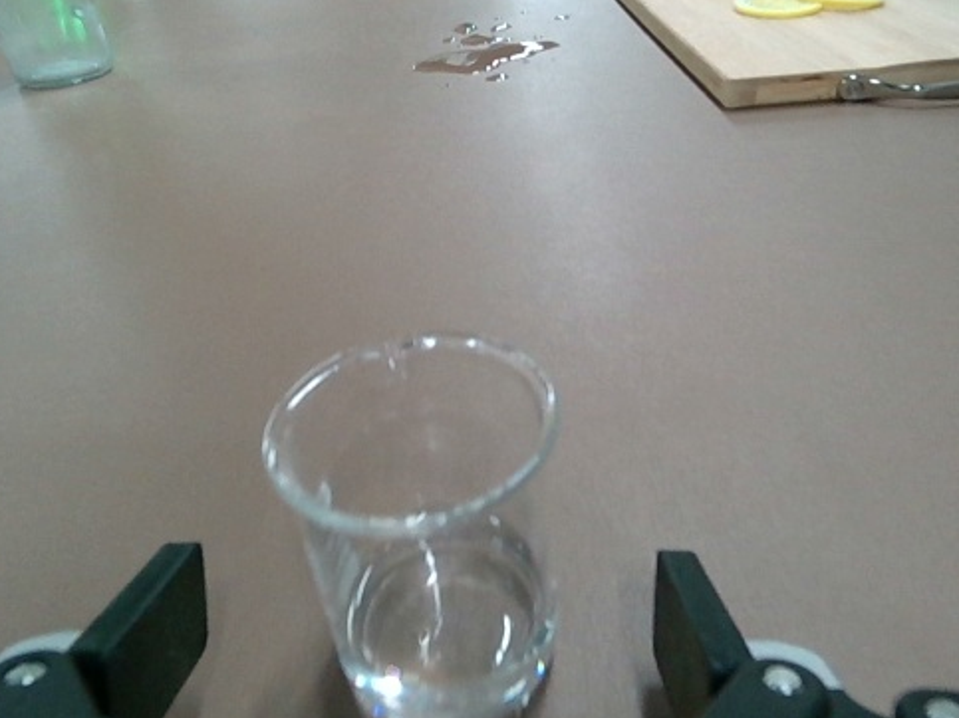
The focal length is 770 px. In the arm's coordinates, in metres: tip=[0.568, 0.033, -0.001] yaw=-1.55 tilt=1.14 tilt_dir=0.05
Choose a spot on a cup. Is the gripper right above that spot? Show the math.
Cup: at (406, 451)
Spot straight below the gripper: (438, 574)
Offset right in the image ≈ -0.008 m
Offset up in the image ≈ 0.031 m
Image right, in the arm's axes = (cos(yaw), sin(yaw)) = (cos(-1.55), sin(-1.55)) = (0.021, -1.000)
Image up, in the arm's axes = (-sin(yaw), cos(yaw)) = (1.000, 0.021)
Move = offset right × image right + offset up × image up = -0.008 × (0.021, -1.000) + 0.031 × (1.000, 0.021) = (0.031, 0.009) m
Target = tip + move = (0.568, 0.033) + (0.031, 0.009) = (0.599, 0.042) m
Distance to move = √(0.031² + 0.009²) = 0.032 m
Lined up (within 0.02 m)? 0.032 ≥ 0.02, so no
